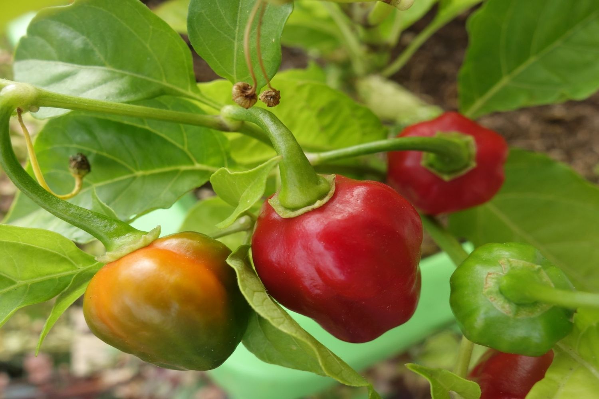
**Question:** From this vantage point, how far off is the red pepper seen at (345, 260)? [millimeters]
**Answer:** ~185 mm.

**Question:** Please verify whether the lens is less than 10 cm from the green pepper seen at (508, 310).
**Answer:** Nope.

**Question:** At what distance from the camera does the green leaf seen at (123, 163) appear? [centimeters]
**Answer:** ~23.8 cm.

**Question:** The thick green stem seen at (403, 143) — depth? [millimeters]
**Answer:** ~216 mm.

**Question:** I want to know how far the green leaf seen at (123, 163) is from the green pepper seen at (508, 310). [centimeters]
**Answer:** ~12.2 cm.

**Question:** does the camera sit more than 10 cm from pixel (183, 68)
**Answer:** Yep.

